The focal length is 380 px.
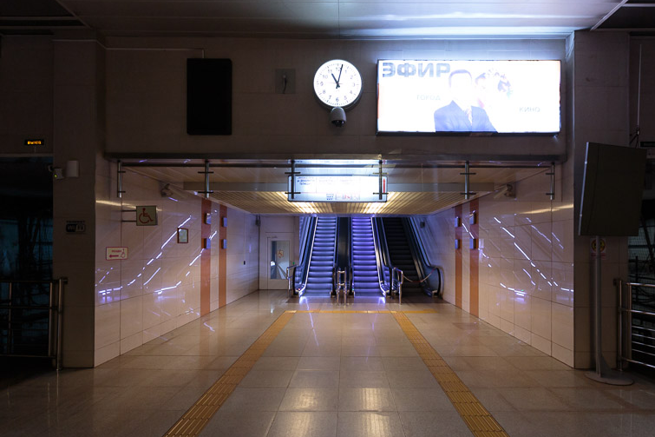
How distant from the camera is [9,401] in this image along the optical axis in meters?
3.61

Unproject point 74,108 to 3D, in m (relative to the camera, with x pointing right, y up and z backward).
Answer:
(-3.00, 1.31, -4.59)

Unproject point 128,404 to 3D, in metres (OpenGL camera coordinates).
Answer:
(-1.77, -1.66, -3.48)

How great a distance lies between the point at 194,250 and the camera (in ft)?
24.4

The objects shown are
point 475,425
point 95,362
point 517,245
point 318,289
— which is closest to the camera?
point 475,425

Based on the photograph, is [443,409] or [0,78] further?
[0,78]

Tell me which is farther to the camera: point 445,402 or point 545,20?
point 545,20

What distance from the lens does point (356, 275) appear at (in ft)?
38.9

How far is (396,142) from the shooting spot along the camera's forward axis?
4.57m

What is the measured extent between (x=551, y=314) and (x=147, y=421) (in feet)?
15.1

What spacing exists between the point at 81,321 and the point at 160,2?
369 cm

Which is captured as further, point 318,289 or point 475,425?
point 318,289

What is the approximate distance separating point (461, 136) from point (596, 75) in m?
1.71

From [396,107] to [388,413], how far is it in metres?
3.28

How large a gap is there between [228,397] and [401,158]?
317 cm

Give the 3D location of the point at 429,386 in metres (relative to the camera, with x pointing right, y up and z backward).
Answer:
(1.04, -1.69, -3.79)

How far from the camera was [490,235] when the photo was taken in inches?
268

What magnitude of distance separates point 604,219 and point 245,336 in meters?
5.00

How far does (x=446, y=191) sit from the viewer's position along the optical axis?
249 inches

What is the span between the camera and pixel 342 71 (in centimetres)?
456

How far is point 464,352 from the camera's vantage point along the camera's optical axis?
16.3ft

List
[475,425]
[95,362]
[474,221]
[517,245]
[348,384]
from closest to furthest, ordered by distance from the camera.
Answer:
1. [475,425]
2. [348,384]
3. [95,362]
4. [517,245]
5. [474,221]

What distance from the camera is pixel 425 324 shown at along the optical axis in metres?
6.70
